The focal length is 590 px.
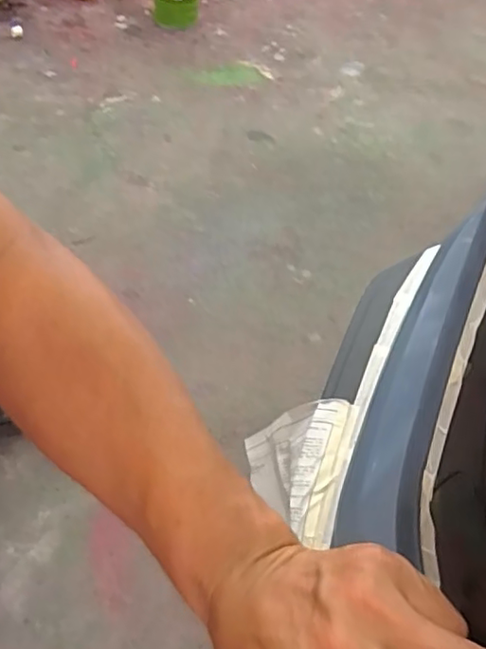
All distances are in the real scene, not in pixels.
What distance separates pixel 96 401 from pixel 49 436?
0.035 m

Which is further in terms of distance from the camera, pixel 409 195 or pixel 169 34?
pixel 169 34

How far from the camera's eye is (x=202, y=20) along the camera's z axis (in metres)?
1.374

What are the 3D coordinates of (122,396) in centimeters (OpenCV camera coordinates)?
(-5.7, 3.4, 27.2)

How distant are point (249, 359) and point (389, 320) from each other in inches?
10.36

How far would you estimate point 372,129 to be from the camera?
3.942 ft

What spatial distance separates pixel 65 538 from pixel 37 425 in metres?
0.417

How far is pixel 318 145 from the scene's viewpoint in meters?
1.163

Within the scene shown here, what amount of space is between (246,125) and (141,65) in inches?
10.04

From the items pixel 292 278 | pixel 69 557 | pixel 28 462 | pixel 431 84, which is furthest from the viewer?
pixel 431 84

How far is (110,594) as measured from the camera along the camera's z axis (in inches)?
23.85

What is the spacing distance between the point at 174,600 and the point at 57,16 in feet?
4.072

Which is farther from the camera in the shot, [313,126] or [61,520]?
[313,126]

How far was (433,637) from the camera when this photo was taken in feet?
0.637

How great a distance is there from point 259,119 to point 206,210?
29.8 cm

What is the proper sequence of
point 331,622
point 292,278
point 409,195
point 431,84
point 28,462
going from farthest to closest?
point 431,84 > point 409,195 > point 292,278 > point 28,462 > point 331,622

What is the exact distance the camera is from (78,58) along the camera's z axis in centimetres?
126.1

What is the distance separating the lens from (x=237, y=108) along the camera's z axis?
47.58 inches

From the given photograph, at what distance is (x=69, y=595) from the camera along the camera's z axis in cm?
59.4

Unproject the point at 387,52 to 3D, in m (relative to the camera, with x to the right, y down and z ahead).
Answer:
(0.297, -0.557, 1.371)

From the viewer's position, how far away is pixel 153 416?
0.271 metres

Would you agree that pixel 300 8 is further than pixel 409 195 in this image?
Yes

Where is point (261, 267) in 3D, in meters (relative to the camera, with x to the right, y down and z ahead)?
(0.025, -0.084, 0.941)
